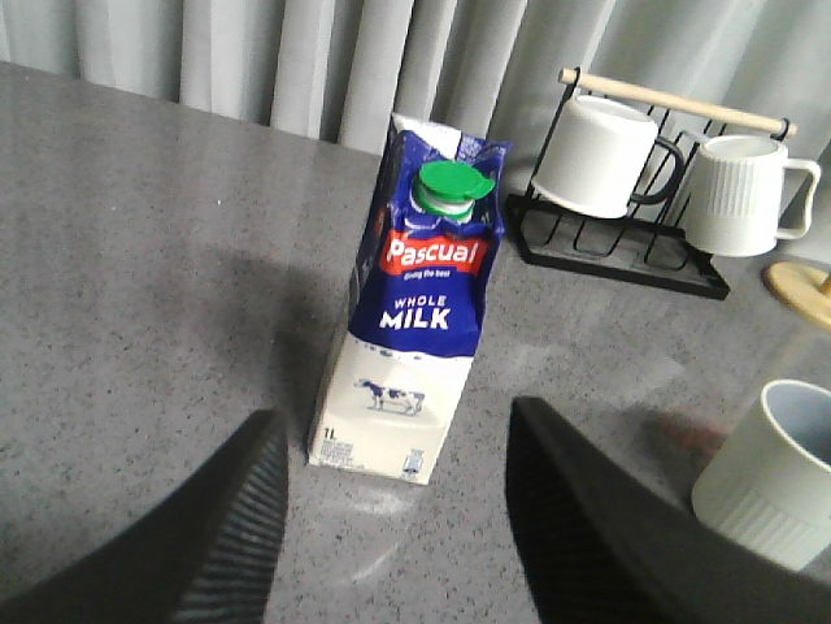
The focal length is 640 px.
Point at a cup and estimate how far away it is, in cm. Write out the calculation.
Location: (601, 142)
Edges: (550, 138), (675, 189)
Span in pixels = sqrt((675 - 550)^2 + (189 - 138)^2) = 135 px
Real span: about 12.9 cm
Depth = focal length * real span / span in pixels = 640 * 12.9 / 135 = 61.2 cm
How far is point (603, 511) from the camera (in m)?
0.079
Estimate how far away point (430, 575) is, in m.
0.343
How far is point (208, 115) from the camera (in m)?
0.738
